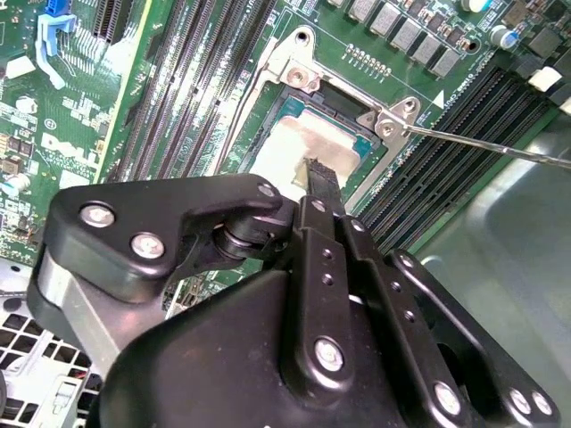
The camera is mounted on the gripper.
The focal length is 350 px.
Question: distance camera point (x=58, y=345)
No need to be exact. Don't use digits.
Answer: twenty-five centimetres

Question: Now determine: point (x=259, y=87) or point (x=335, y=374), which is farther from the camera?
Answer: point (x=259, y=87)

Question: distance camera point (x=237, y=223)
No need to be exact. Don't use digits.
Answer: eleven centimetres

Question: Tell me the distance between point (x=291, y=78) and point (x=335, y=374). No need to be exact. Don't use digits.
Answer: twelve centimetres

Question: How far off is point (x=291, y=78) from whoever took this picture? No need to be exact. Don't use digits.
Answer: fourteen centimetres

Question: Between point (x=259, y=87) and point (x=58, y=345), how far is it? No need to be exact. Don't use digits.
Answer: twenty-three centimetres

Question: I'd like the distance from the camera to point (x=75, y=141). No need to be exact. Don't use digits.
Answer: seventeen centimetres

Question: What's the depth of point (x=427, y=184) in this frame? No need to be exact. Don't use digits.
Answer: eighteen centimetres

